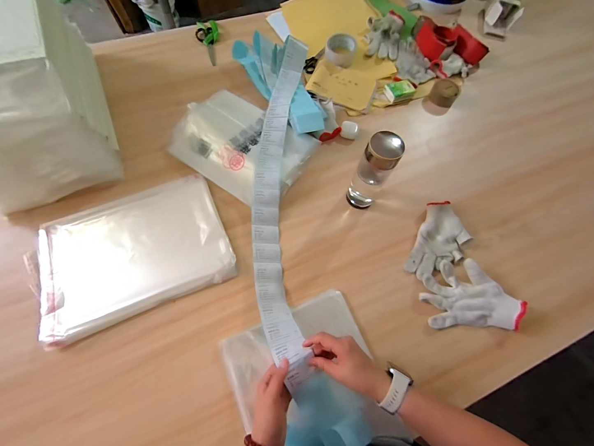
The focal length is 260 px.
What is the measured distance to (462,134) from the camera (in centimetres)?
68.1

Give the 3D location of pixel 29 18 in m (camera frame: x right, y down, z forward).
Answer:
(-0.456, -0.350, 0.449)

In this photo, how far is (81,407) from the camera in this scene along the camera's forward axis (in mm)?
456

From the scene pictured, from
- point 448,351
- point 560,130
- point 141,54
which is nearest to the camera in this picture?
point 448,351

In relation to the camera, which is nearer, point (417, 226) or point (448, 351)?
point (448, 351)

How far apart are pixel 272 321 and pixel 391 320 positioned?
9.24 inches

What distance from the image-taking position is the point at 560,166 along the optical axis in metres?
0.806

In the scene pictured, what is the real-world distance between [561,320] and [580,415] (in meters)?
1.053

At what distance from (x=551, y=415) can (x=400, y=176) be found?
1.352 meters

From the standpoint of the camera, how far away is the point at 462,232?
1.870 ft

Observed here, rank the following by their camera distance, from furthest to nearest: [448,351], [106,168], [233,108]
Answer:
[233,108] > [106,168] > [448,351]

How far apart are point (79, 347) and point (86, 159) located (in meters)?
0.357

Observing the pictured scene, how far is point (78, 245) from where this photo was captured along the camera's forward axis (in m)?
0.536

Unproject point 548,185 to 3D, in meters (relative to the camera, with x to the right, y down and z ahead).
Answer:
(0.775, -0.114, 0.809)

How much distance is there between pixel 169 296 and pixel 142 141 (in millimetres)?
400

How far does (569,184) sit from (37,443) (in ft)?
4.540

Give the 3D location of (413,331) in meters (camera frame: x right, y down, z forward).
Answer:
(0.227, 0.211, 0.511)

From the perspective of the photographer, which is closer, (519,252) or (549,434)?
(519,252)

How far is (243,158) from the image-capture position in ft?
2.012

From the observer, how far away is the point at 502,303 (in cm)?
50.9

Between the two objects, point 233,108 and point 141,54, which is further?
point 141,54

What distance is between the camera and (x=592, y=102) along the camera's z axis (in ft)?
2.838

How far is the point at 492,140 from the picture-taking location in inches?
26.41
